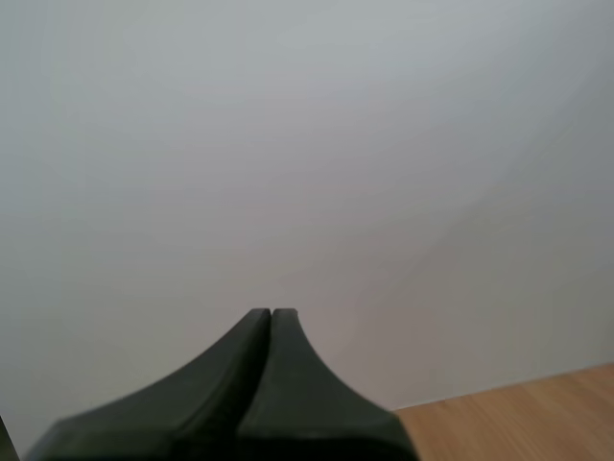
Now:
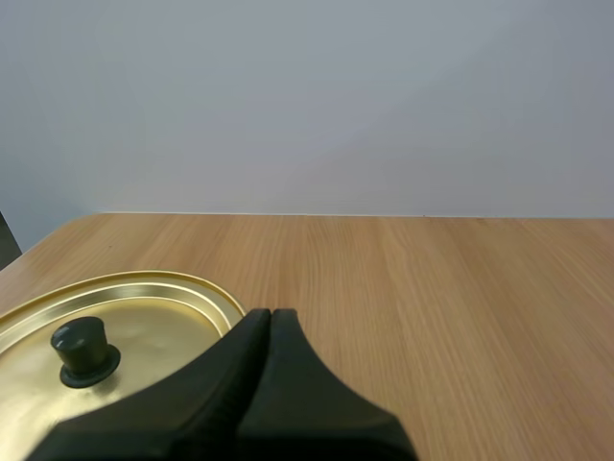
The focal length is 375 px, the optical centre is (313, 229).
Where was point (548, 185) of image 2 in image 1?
[489, 373]
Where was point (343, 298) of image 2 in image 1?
out of view
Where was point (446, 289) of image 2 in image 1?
out of view
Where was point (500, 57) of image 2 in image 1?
[417, 297]
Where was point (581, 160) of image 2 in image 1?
[506, 349]
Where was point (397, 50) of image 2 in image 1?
[344, 309]
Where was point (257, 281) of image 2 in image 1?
out of view
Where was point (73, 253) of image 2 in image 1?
out of view
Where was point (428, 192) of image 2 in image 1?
[398, 399]
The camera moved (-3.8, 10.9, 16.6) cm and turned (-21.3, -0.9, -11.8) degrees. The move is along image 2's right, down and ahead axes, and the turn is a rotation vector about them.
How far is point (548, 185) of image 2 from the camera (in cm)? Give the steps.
In image 1: (489, 373)
Lens distortion: small
Without the rotation = (489, 373) rotated by (21.3, 0.9, 11.8) degrees = (464, 259)
Disparity in x = 464 - 548 = -84 px
Pixels from centre = 464 - 313 = 151 px
Depth = (focal length * move right - pixels from centre * move ahead) / disparity = (375 * (-3.8) - 151 * 16.6) / (-84) = (-1425 - 2506.6) / (-84) = -3931.6 / (-84) = 46.8 cm
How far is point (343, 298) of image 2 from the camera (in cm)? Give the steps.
In image 1: out of view, so can't triangulate
Depth by eye ~ 35.4 cm
